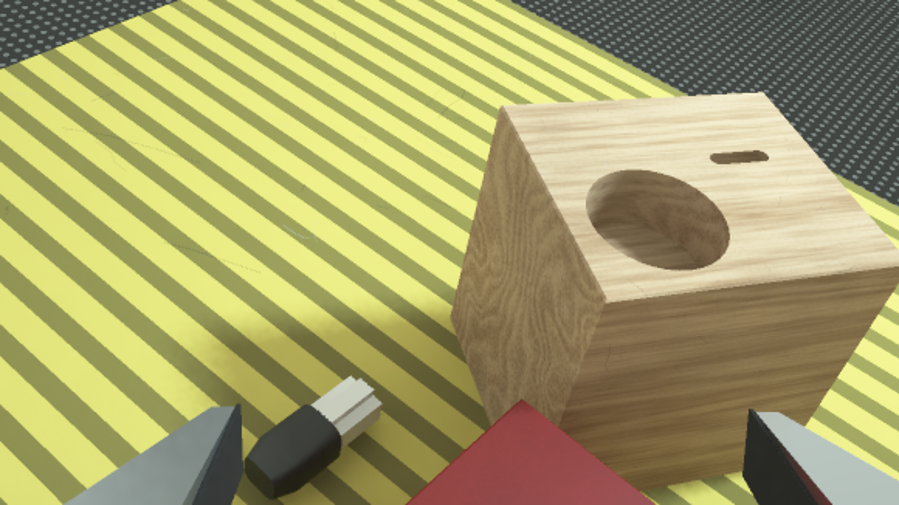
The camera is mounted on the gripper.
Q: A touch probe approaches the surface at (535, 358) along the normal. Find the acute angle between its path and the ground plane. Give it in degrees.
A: 0
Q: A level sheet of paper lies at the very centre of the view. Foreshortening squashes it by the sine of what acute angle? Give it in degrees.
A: 44
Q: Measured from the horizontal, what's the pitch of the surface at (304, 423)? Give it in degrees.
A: 1
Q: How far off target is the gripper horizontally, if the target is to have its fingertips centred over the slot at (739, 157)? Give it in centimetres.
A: 11
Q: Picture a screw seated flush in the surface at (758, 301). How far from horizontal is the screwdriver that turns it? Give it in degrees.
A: 0
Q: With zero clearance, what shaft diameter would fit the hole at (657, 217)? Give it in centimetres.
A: 3
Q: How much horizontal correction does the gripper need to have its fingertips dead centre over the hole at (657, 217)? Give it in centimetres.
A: 8
